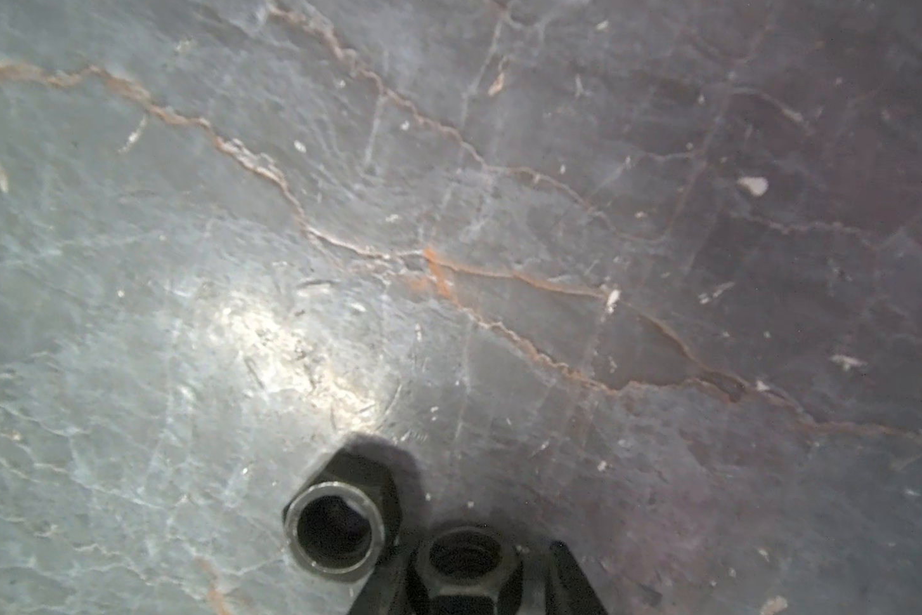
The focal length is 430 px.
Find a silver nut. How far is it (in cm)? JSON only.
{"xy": [344, 513], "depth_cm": 9.3}
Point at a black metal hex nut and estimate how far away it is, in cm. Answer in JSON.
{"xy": [479, 587], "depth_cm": 8.4}
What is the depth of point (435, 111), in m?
0.084
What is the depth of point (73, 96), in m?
0.086
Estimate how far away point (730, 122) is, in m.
0.083
